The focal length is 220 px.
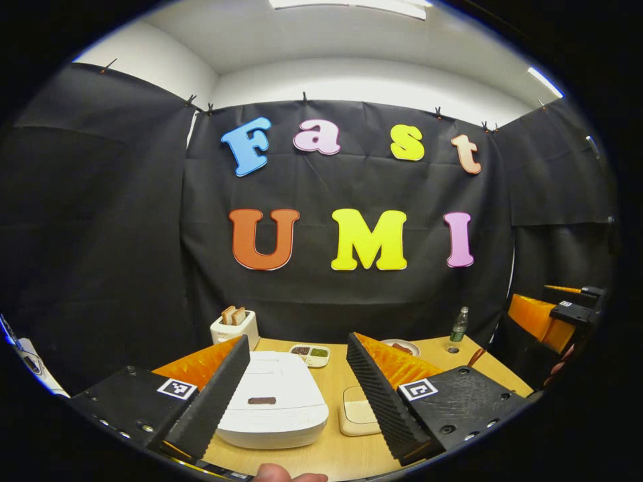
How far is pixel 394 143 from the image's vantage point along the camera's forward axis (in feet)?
2.925

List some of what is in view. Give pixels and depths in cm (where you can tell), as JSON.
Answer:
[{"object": "rice box", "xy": [358, 415]}, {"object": "small sauce dish", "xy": [311, 353], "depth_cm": 68.5}, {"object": "toaster", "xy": [230, 332], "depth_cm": 55.8}, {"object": "white rice cooker", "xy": [274, 402]}]

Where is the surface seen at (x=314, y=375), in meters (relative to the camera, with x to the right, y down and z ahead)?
(-0.014, 0.483, 0.554)

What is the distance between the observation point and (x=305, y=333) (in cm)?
87.0

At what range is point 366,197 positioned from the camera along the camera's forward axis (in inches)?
36.01

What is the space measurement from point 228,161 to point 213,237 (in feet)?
1.437

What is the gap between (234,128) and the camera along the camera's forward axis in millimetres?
906

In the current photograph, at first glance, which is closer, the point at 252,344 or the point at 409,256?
the point at 252,344

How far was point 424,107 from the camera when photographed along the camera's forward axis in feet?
2.968

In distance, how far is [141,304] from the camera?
59.6cm

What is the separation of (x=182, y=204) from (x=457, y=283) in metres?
1.390

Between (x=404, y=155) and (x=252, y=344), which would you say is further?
(x=404, y=155)

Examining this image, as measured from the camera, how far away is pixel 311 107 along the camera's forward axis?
919 millimetres

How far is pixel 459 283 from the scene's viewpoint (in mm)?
857

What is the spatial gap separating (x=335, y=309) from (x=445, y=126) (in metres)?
1.176

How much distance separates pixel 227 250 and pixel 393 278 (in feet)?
2.459

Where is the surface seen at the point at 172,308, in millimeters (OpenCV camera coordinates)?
(-662, 347, 742)
